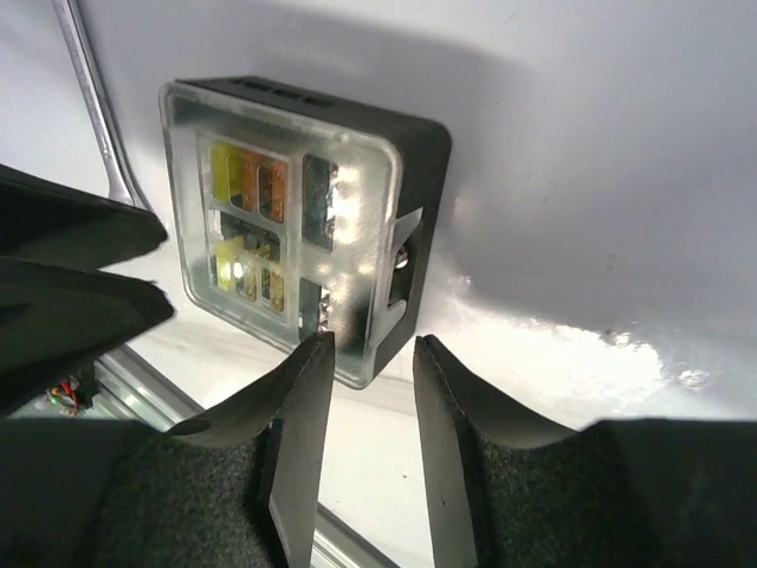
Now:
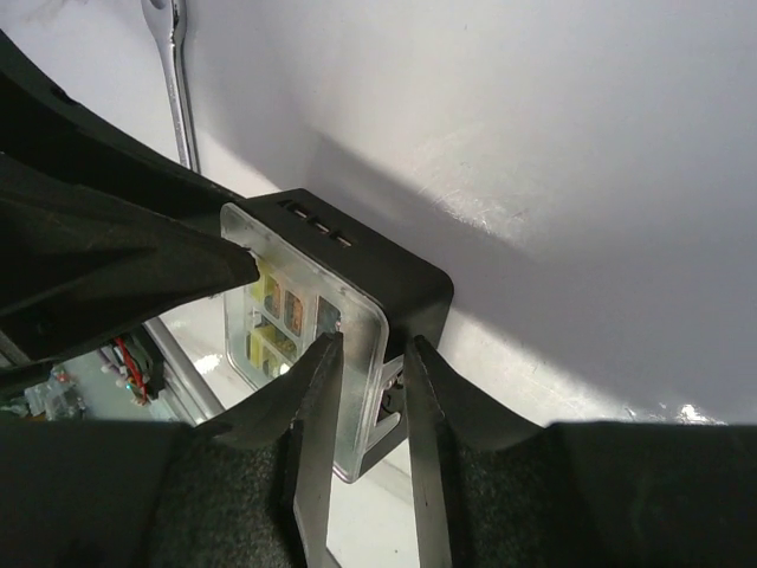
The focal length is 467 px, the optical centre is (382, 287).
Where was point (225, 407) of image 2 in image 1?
[181, 390]
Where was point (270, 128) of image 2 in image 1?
[201, 16]
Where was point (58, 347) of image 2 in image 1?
out of view
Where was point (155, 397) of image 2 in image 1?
[89, 405]
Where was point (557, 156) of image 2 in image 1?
out of view
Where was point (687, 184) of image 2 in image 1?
out of view
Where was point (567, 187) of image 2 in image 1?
out of view
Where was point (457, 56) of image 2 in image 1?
out of view
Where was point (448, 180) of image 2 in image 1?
[428, 5]
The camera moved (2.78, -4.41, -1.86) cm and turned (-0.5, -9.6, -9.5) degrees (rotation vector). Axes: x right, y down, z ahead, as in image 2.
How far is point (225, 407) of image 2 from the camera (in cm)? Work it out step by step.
Same point in image 1: (181, 390)
Lens distortion: small
Without the rotation = (181, 390) rotated by (0.5, 9.6, 9.5) degrees = (255, 354)
Disparity in y = 354 − 407 = -53 px
Pixels from centre = 354 − 287 = 67 px
Depth = (focal length × move down − pixels from centre × move ahead) / disparity = (467 × (-4.41) − 67 × (-1.86)) / (-53) = (-2059.47 − (-124.62)) / (-53) = -1934.85 / (-53) = 36.5 cm
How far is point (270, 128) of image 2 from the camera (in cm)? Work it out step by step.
Same point in image 1: (201, 16)
Lens distortion: small
Without the rotation = (201, 16) rotated by (0.5, 9.6, 9.5) degrees = (330, 3)
Disparity in y = 3 − 128 = -125 px
Pixels from centre = 3 − 287 = -284 px
Depth = (focal length × move down − pixels from centre × move ahead) / disparity = (467 × (-4.41) − (-284) × (-1.86)) / (-125) = (-2059.47 − 528.24) / (-125) = -2587.71 / (-125) = 20.7 cm
